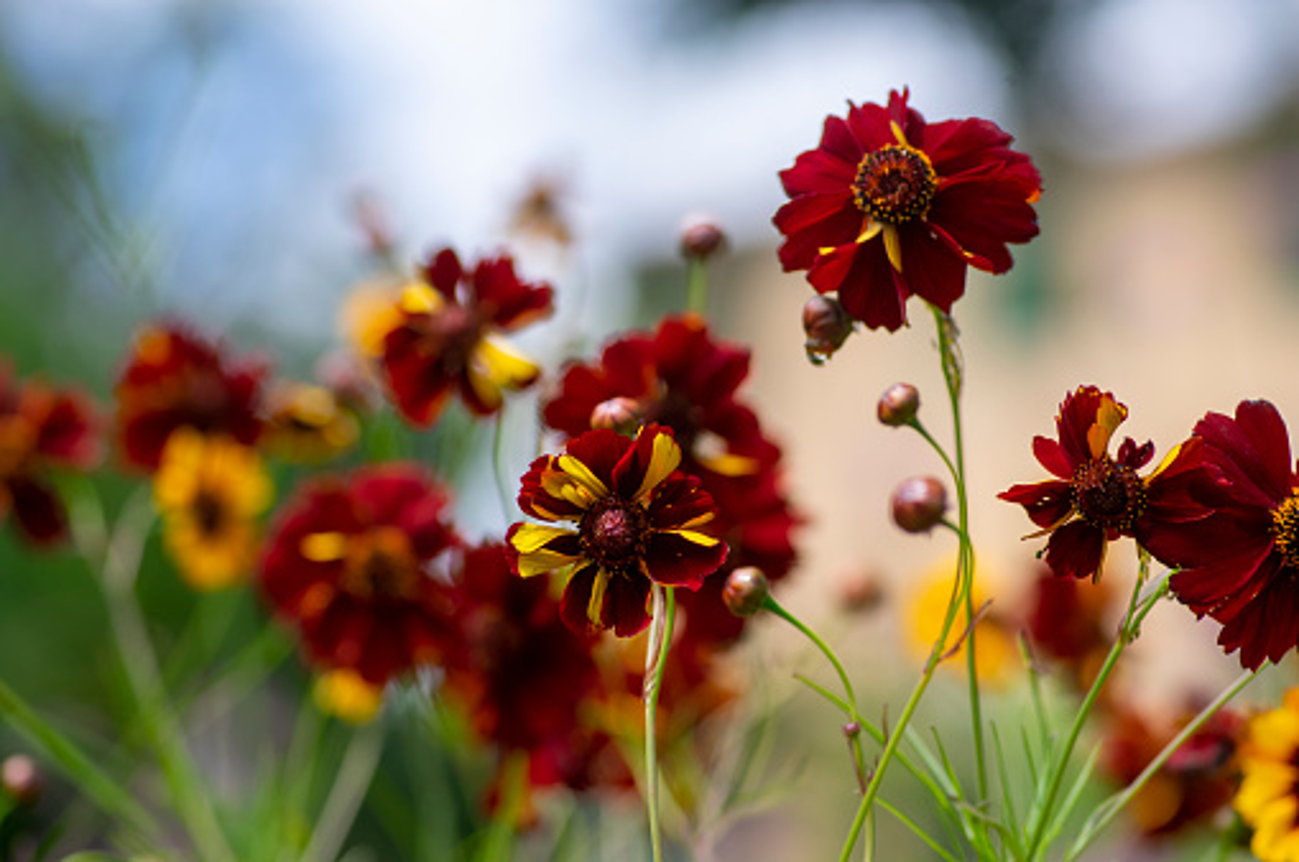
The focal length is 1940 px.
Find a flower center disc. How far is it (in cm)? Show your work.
Location: (894, 184)
Edges: (853, 192), (937, 179)
Size in the image = √((937 − 853)² + (192 − 179)²) = 85 px
Real size ≈ 1.0 cm
Depth = focal length × real size ÷ size in the image = 1940 × 1.0 ÷ 85 = 22.8 cm
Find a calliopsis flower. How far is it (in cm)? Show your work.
Location: (904, 207)
Edges: (784, 235), (1039, 179)
Size in the image = √((1039 − 784)² + (235 − 179)²) = 261 px
Real size ≈ 3.2 cm
Depth = focal length × real size ÷ size in the image = 1940 × 3.2 ÷ 261 = 23.8 cm
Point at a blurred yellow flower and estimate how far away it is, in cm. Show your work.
Location: (210, 506)
Edges: (200, 434), (218, 587)
Size in the image = √((218 − 200)² + (587 − 434)²) = 154 px
Real size ≈ 3.1 cm
Depth = focal length × real size ÷ size in the image = 1940 × 3.1 ÷ 154 = 39.1 cm
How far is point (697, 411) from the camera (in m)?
0.276
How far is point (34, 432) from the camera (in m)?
0.355
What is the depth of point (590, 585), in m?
0.232
